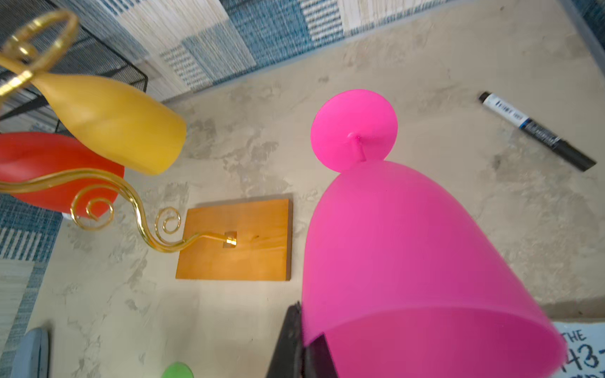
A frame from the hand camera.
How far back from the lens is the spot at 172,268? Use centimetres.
45.4 cm
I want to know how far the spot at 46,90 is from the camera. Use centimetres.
20.1 cm
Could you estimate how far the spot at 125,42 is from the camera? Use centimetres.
51.4 cm
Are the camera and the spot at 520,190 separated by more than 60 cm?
No
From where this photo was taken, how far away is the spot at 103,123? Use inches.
8.7 in
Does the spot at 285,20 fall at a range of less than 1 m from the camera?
Yes
